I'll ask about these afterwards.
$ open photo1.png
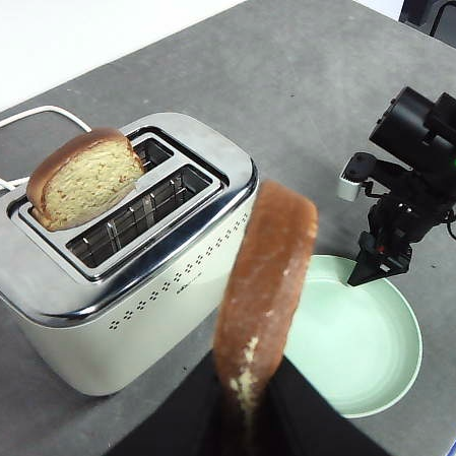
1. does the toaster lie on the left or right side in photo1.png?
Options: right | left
left
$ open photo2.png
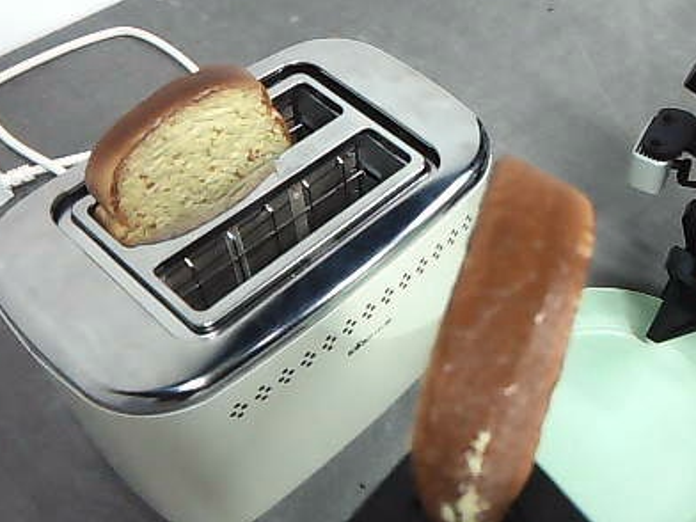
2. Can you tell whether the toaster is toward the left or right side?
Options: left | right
left
